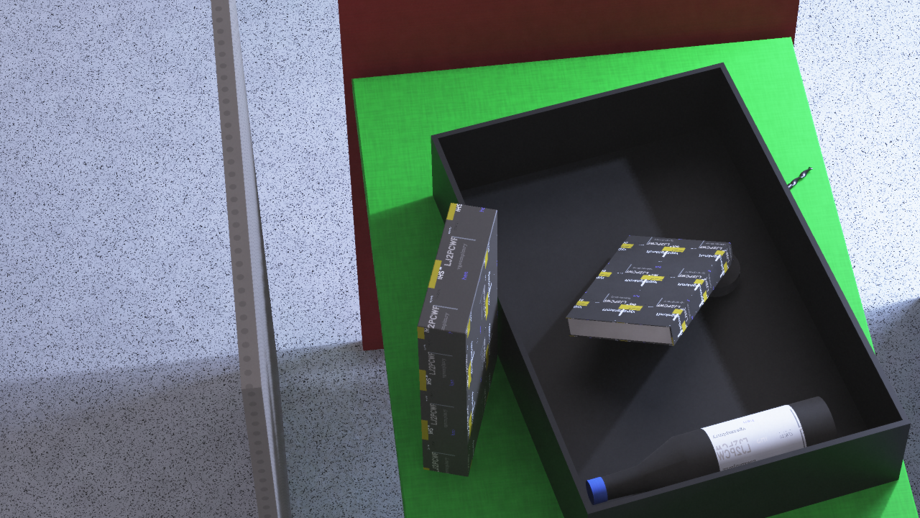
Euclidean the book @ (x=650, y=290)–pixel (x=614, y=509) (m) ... 0.34
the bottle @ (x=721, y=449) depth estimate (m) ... 3.07
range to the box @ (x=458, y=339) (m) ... 2.93
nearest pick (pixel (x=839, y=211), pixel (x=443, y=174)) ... pixel (x=443, y=174)
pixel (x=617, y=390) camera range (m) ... 3.22
